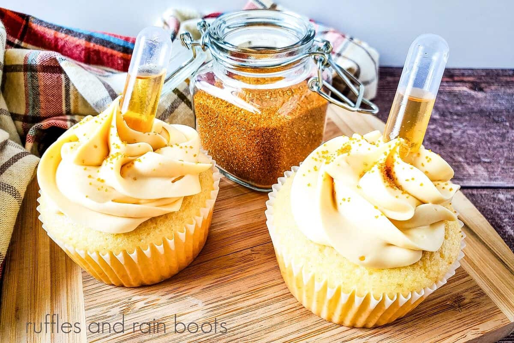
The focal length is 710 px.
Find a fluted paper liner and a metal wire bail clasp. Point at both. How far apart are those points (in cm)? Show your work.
Fluted paper liner: pixel (337, 298), depth ≈ 25.6 cm
Metal wire bail clasp: pixel (346, 77), depth ≈ 31.1 cm
Offset across the image ≈ 8.7 cm
Depth offset = 31.1 - 25.6 = 5.5 cm
Straight-line distance = √(offset across the image² + depth offset²) = √(8.7² + 5.5²) = 10.3 cm
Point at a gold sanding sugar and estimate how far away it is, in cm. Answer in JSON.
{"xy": [261, 130], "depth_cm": 29.1}
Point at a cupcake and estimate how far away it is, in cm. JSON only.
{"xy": [366, 228], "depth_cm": 24.6}
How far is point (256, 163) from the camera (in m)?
0.31
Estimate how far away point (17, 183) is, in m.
0.30
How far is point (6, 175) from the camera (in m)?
0.30
